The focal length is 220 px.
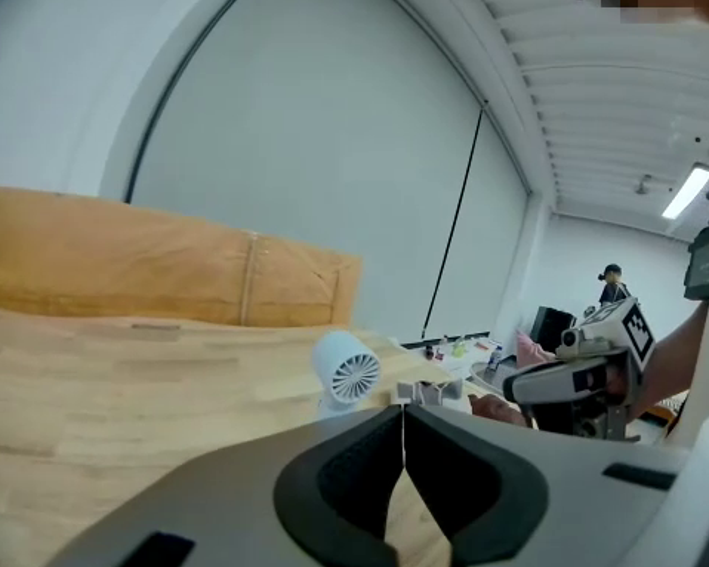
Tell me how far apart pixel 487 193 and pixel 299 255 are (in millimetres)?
1886

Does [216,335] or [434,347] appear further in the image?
[434,347]

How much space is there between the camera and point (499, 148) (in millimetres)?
1740

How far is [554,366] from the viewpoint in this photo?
175 millimetres

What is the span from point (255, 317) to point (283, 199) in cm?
48.4

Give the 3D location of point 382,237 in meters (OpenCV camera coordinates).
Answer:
(0.150, -0.254, 1.210)

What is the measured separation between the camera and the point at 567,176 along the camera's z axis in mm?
2052

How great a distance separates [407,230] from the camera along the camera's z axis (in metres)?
1.304

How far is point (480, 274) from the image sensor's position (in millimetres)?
2016

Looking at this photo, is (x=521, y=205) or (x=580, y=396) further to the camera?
(x=521, y=205)

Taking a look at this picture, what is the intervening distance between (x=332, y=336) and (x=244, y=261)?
507 mm

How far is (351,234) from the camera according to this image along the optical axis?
3.598ft

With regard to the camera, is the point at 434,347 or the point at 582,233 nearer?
the point at 434,347

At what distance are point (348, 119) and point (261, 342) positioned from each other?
99.9 cm

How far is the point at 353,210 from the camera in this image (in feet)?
3.511

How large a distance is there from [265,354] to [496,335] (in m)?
3.040

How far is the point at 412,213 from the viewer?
50.89 inches

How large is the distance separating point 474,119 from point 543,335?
9.194ft

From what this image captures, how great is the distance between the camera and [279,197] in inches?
34.28

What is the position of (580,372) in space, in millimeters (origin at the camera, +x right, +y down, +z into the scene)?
(200, 80, 128)

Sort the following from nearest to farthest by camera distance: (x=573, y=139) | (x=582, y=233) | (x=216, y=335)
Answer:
1. (x=216, y=335)
2. (x=573, y=139)
3. (x=582, y=233)

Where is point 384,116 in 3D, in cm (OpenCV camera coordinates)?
(12.0, -87.3, 101.6)

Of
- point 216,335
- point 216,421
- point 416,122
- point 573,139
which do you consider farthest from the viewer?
point 573,139
